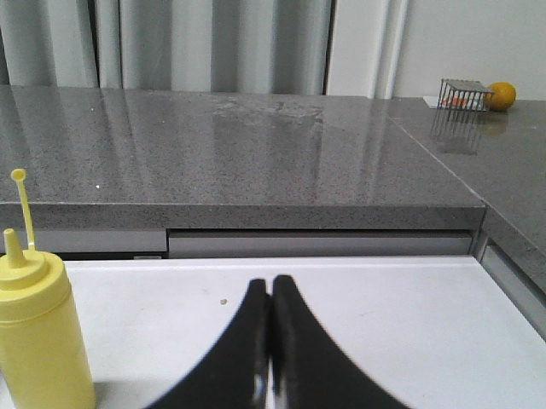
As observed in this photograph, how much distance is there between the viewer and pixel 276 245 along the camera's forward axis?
622 millimetres

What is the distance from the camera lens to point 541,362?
18.49 inches

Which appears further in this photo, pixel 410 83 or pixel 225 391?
pixel 410 83

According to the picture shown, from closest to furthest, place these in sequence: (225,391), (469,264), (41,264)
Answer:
(225,391)
(41,264)
(469,264)

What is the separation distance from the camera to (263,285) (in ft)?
0.36

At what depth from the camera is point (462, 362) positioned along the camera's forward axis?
1.526ft

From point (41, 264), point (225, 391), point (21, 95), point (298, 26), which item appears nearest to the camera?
point (225, 391)

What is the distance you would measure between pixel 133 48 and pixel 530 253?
95.7cm

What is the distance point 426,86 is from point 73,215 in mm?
952

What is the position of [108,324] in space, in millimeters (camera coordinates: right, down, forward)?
(-189, 152, 494)

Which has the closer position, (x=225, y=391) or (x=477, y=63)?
(x=225, y=391)

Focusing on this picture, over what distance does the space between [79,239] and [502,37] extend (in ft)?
3.65

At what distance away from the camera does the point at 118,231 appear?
1.945ft

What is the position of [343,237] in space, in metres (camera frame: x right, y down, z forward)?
(0.108, 0.064, 0.623)

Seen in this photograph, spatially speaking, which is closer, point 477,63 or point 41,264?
point 41,264

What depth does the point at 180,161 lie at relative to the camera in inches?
27.05

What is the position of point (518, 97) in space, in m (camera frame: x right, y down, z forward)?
(0.688, -0.269, 1.176)

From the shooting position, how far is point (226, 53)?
111.0cm

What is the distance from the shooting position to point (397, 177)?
67.1 cm

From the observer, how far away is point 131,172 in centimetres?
64.2

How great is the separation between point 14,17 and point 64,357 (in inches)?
38.72

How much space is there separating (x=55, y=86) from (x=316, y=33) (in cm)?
67.8

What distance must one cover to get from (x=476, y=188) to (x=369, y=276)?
0.22 m
